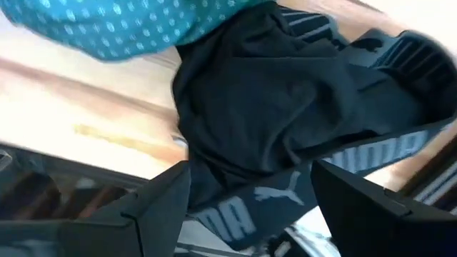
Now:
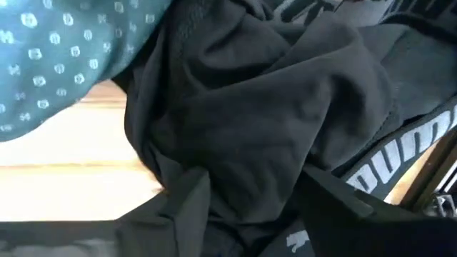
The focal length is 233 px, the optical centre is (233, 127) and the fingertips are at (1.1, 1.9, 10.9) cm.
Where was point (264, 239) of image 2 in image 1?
[239, 184]
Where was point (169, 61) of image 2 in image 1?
[220, 46]
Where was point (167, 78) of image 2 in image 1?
[214, 56]
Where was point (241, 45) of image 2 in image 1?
[266, 43]
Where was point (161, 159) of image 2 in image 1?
[183, 109]
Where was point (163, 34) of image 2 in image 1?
[221, 31]
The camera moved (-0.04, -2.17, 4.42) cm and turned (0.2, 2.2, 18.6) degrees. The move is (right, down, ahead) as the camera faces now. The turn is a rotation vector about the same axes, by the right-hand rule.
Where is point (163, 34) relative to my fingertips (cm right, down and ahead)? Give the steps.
Match in image 1: (221, 31)
Lens distortion: small
Without the rotation = (221, 31) rotated by (-0.2, -2.2, -18.6) degrees = (182, 42)
Disparity in x = 182 - 163 = 19 px
Pixels from centre = 182 - 233 = -51 px
Depth = (focal length * move right - pixels from centre * move ahead) / disparity = (233 * (-0.04) - (-51) * 4.42) / 19 = (-9.32 - (-225.42)) / 19 = 216.1 / 19 = 11.4 cm
Right of the camera = (x - centre x) * depth / focal length = (163 - 233) * 11.4 / 233 = -3.4 cm
Down from the camera = (y - centre y) * depth / focal length = (34 - 127) * 11.4 / 233 = -4.6 cm
Offset = (right, down, depth) - fingertips = (-3.4, -4.6, 11.4) - (1.1, 1.9, 10.9) = (-4.5, -6.5, 0.5) cm
Between the fingers? no
